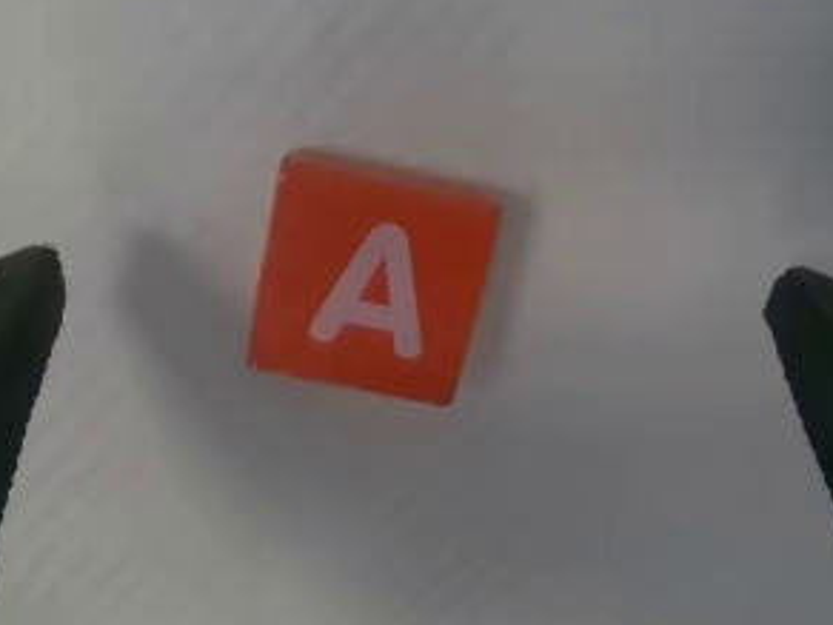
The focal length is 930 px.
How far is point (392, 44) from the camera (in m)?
0.131
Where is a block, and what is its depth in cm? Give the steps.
Pixel: (375, 281)
Edge pixels: (352, 386), (394, 170)
Span in pixels = √((394 − 352)² + (386 − 170)²) = 220 px
True span ≈ 3.1 cm
Depth = focal length × true span / span in pixels = 930 × 3.1 / 220 = 13.1 cm
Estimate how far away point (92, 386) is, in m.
0.148
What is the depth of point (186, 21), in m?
0.131
